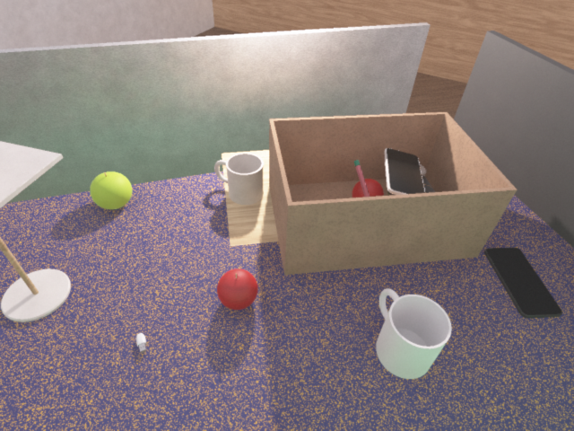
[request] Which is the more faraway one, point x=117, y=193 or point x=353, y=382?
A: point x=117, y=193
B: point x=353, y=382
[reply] A
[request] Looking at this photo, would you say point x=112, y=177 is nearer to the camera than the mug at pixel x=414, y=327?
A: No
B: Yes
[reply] A
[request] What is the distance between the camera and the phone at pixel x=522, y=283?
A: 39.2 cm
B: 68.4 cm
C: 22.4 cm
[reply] B
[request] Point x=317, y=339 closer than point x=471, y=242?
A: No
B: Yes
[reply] B
